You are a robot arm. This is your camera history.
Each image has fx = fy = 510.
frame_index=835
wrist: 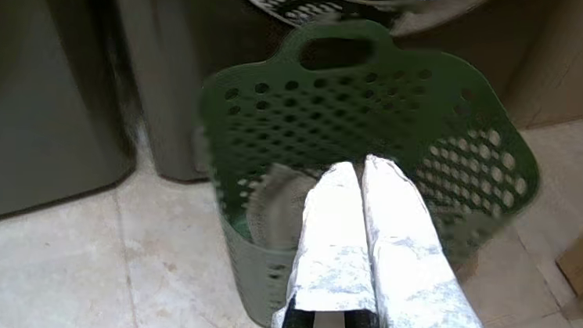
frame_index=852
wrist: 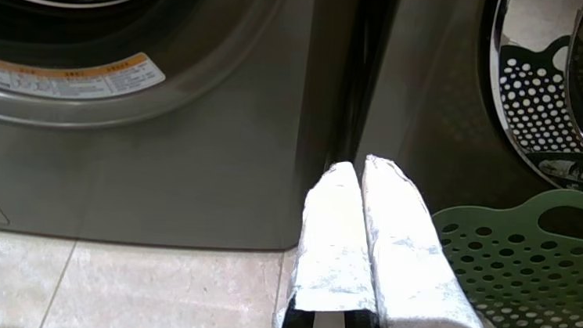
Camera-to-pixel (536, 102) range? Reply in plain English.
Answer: Pixel (536, 102) sits 0.487m from the camera.
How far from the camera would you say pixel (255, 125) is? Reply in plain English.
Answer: From the lens, pixel (255, 125) is about 0.609m away.
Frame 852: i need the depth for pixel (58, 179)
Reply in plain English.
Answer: Relative to the camera, pixel (58, 179) sits at a depth of 0.708m.
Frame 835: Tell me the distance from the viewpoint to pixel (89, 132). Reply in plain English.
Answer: Seen from the camera, pixel (89, 132) lies at a depth of 0.759m.
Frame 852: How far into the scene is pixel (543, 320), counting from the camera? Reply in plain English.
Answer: The distance between the lens and pixel (543, 320) is 0.715m.
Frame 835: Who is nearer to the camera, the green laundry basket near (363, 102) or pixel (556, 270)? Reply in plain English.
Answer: Of the green laundry basket near (363, 102) and pixel (556, 270), the camera is closer to the green laundry basket near (363, 102).
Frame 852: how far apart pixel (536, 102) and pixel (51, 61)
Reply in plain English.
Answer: The Euclidean distance from pixel (536, 102) to pixel (51, 61) measures 0.522m.
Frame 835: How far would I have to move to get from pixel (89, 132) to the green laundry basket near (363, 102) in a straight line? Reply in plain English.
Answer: The straight-line distance between pixel (89, 132) and the green laundry basket near (363, 102) is 0.400m.
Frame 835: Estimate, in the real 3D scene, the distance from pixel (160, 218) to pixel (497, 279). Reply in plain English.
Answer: The estimated distance from pixel (497, 279) to pixel (160, 218) is 0.594m.
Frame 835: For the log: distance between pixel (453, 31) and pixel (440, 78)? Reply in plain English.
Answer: The actual distance between pixel (453, 31) and pixel (440, 78) is close to 0.093m.
